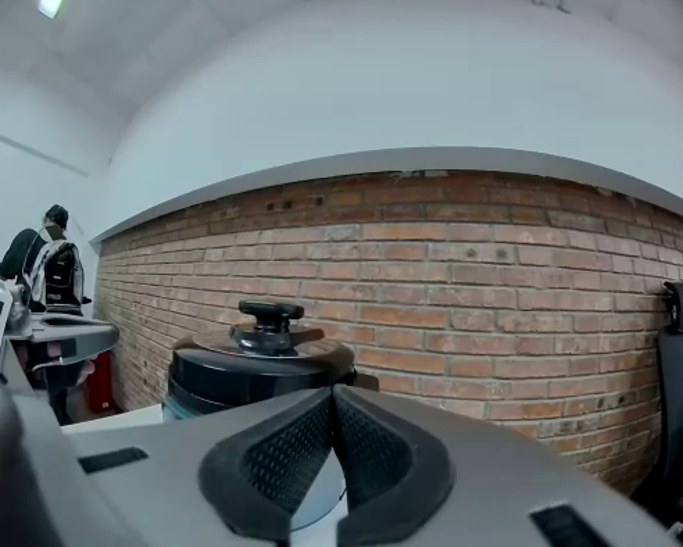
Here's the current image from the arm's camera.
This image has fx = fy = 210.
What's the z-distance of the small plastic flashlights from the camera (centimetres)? The camera can't see the small plastic flashlights from here.
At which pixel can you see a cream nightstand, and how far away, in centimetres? I don't see any cream nightstand in this image.
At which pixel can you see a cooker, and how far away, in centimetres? <254, 363>, 18.4 centimetres
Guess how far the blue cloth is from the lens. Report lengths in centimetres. I don't see the blue cloth anywhere in the frame.
